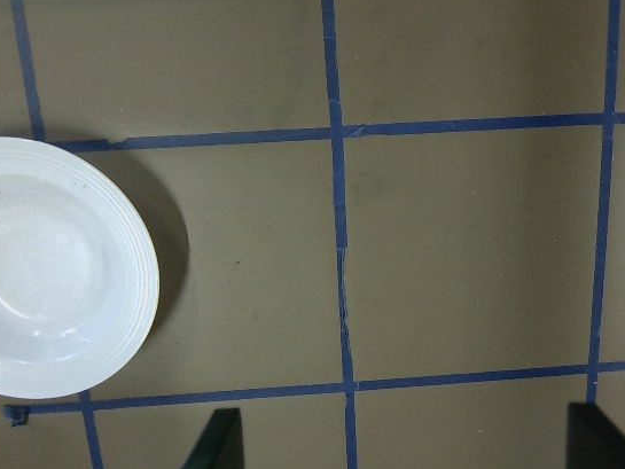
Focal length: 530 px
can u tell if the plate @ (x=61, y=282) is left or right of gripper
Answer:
left
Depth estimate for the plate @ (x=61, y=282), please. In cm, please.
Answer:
about 46.1cm
